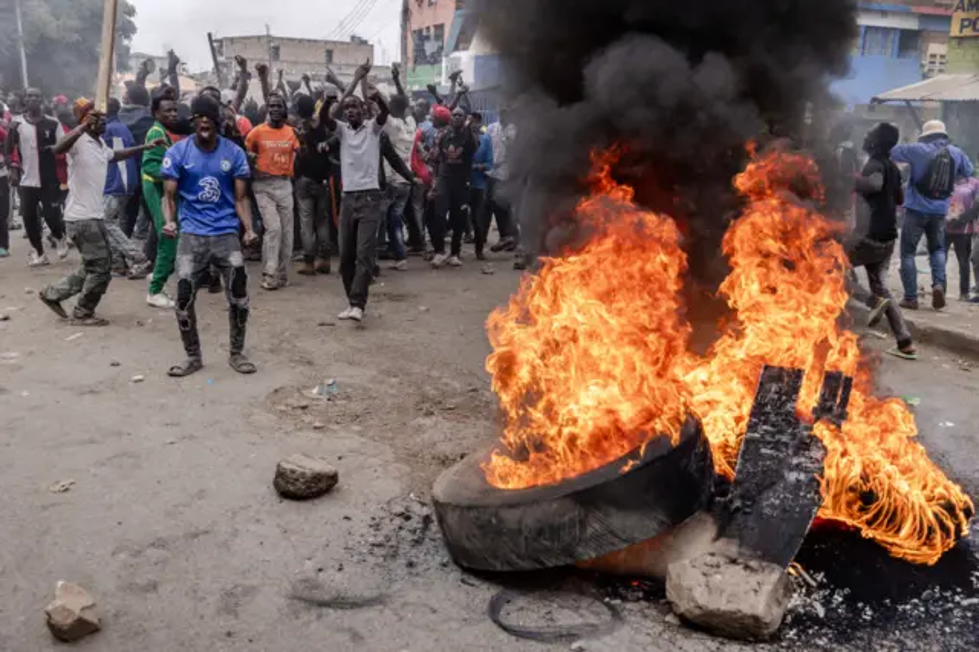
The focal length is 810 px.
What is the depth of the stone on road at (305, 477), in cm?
442.6
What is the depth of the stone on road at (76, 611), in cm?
316.5
